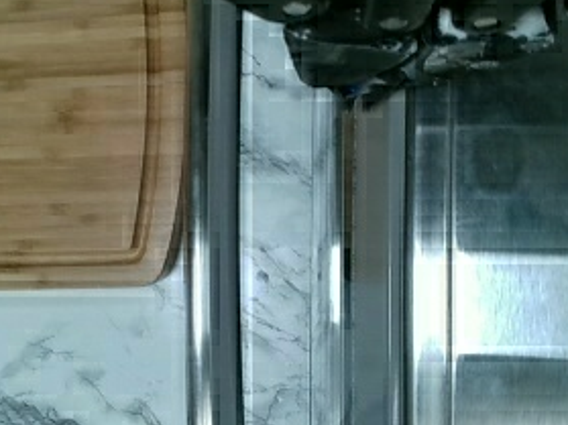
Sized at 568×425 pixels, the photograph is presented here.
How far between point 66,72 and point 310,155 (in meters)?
0.164

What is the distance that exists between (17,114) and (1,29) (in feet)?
0.187

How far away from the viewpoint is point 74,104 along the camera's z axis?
1.284ft

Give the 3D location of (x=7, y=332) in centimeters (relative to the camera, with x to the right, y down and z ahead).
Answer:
(-18.6, 8.1, 41.5)

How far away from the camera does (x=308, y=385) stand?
39.5 centimetres

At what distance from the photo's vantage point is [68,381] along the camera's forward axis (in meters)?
0.412

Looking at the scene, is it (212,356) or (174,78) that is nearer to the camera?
(212,356)

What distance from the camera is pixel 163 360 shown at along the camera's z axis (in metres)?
0.406

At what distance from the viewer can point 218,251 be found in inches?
6.81

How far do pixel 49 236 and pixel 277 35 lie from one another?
7.60 inches

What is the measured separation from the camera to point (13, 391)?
1.363 ft

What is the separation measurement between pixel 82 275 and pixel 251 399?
0.133 meters

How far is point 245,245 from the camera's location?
400mm

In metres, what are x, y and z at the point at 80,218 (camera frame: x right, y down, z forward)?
(-0.128, 0.004, 0.391)

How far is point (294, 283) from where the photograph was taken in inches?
15.60

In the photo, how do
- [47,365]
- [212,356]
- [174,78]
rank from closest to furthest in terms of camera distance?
[212,356], [174,78], [47,365]

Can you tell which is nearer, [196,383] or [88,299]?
[196,383]

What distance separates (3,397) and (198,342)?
30.7 cm

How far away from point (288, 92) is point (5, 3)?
19.2 centimetres

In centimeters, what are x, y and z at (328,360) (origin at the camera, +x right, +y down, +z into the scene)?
(2.8, 9.3, 39.4)

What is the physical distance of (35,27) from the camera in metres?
0.395

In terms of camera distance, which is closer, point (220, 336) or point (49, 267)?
point (220, 336)

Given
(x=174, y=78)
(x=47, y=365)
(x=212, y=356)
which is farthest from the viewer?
(x=47, y=365)
